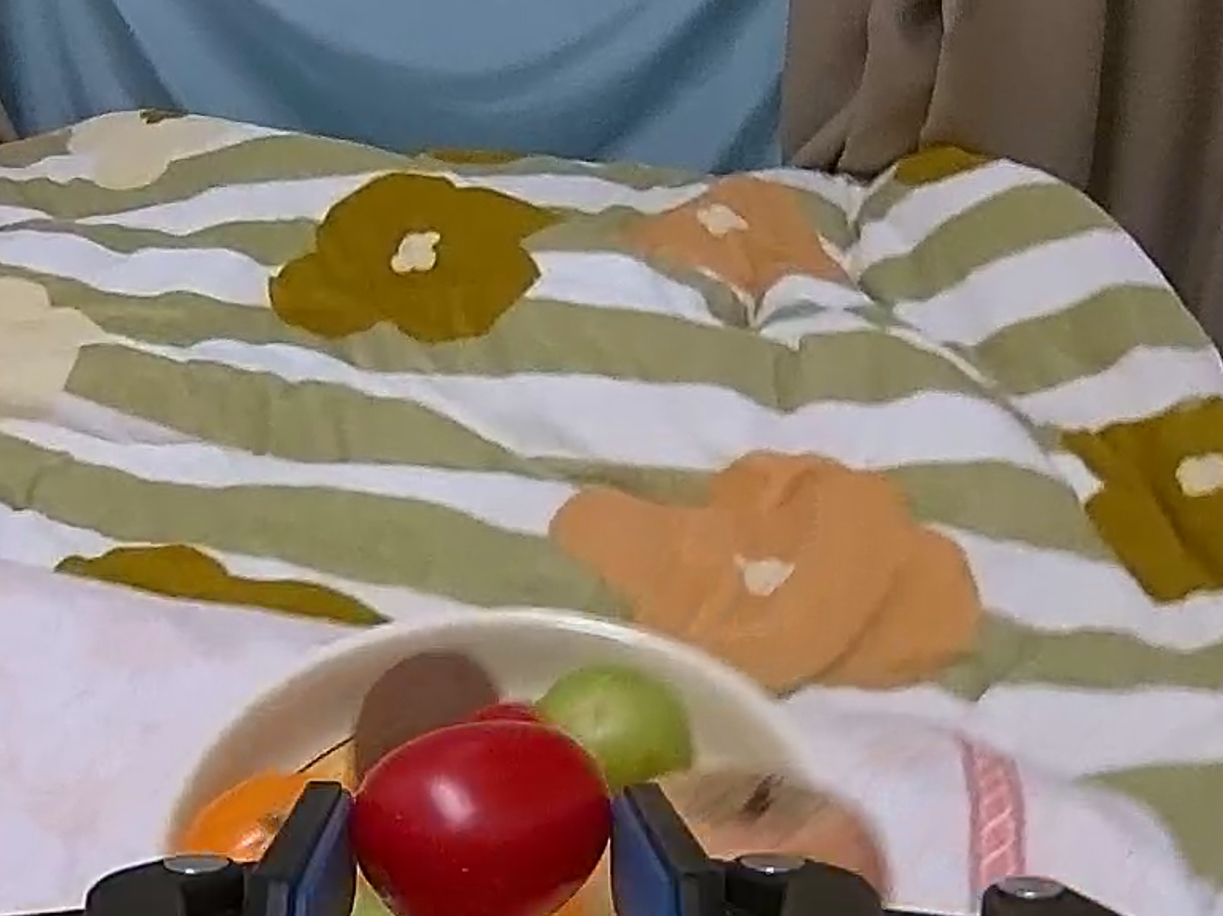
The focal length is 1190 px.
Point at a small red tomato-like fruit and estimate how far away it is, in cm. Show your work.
Position in the image: (477, 826)
Edge pixels: (370, 884), (597, 770)
Size in pixels = √((597 - 370)² + (884 - 770)²) = 254 px
Real size ≈ 3.1 cm
Depth = focal length · real size / size in pixels = 1190 · 3.1 / 254 = 14.5 cm
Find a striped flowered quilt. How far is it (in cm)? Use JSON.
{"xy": [910, 445], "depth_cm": 79.6}
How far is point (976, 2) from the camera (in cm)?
102.0
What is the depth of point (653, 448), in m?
0.83
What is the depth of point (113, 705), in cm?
40.8
